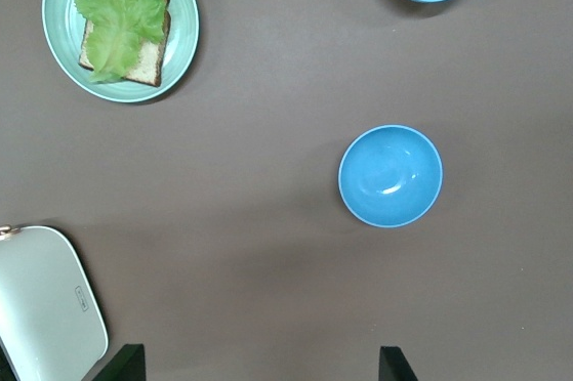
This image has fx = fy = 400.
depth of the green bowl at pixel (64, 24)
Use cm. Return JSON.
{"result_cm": 51.3}

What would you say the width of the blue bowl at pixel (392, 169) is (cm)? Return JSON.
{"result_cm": 13.4}

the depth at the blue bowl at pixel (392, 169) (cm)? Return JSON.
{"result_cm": 54.9}

